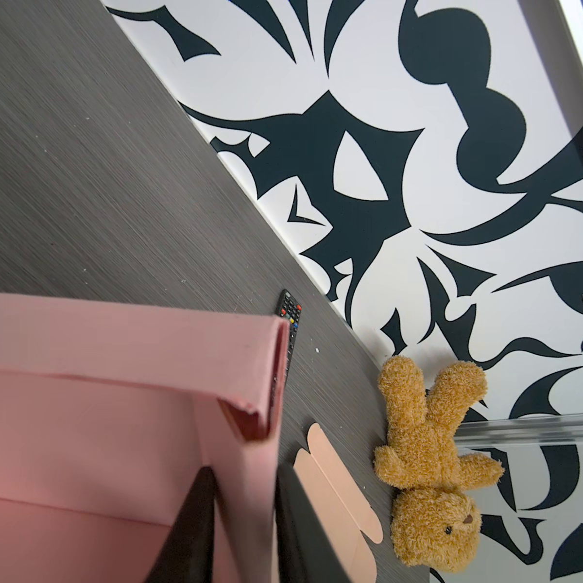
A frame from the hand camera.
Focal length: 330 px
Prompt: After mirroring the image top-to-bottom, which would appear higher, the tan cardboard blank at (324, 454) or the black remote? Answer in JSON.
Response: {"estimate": "the tan cardboard blank"}

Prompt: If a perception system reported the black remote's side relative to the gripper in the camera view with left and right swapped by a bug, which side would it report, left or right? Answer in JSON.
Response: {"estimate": "left"}

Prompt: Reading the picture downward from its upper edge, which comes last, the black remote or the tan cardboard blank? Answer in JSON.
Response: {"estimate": "the tan cardboard blank"}

